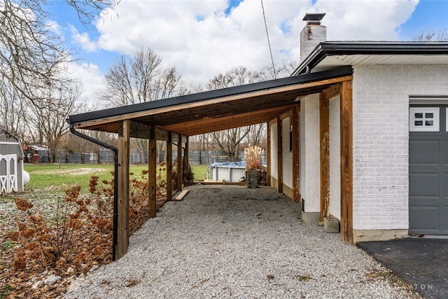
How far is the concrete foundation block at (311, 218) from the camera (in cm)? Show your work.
Opposite edges: (301, 217), (319, 218)
Real span ≈ 36.8 cm
Span in pixels = √((319 − 301)² + (218 − 217)²) = 18 px
Focal length ≈ 300 px
Distance = focal length × real span ÷ span in pixels = 300 × 36.8 ÷ 18 = 613.3 cm
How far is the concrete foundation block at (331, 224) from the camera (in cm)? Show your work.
Opposite edges: (331, 216), (331, 233)
Real span ≈ 29.4 cm
Span in pixels = 233 − 216 = 17 px
Distance = focal length × real span ÷ span in pixels = 300 × 29.4 ÷ 17 = 518.8 cm
